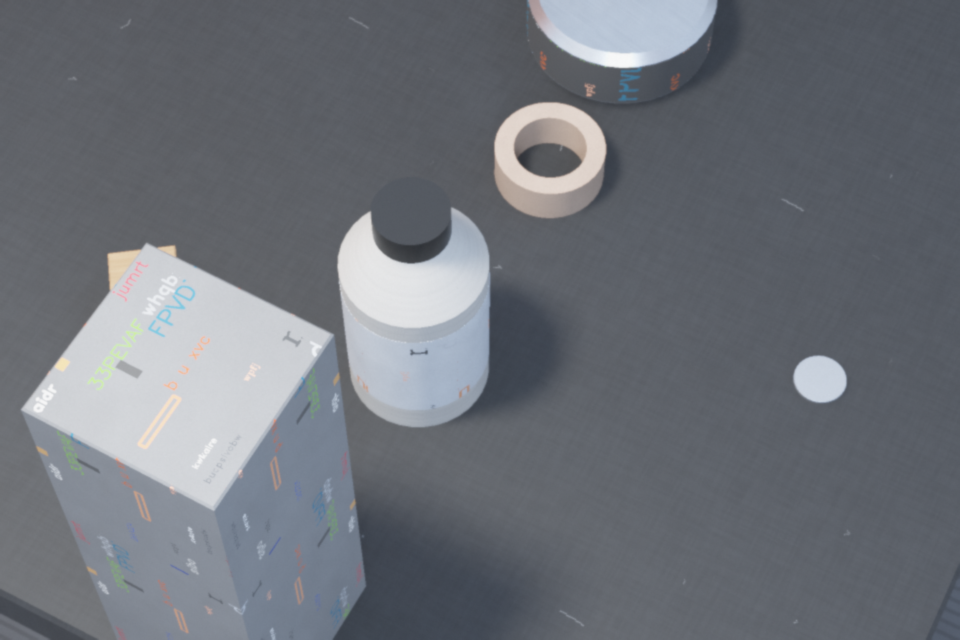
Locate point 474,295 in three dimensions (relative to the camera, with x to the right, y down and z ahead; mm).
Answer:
(-2, -9, 778)

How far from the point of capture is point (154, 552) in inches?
26.35

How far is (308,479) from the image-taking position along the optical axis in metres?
0.677

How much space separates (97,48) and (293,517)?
343mm

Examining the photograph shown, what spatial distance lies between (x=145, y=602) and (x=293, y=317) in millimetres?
145

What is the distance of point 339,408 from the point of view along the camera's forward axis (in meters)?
0.674

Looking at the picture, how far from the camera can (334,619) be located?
30.92 inches

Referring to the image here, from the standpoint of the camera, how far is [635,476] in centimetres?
83.2

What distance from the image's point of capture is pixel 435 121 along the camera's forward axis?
3.021 feet

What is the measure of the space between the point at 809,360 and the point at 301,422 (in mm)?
288

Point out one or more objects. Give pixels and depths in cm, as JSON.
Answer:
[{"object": "coin", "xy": [819, 379], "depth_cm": 85.2}]

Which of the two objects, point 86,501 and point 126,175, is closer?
point 86,501

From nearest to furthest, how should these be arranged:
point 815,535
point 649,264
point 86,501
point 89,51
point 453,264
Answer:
1. point 86,501
2. point 453,264
3. point 815,535
4. point 649,264
5. point 89,51

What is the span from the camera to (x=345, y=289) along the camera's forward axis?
78.1cm

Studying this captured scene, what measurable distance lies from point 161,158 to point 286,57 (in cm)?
7.7

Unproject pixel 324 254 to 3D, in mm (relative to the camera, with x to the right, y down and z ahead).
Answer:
(-67, -28, 885)

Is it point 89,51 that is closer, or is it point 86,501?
point 86,501

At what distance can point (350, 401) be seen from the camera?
0.849 m
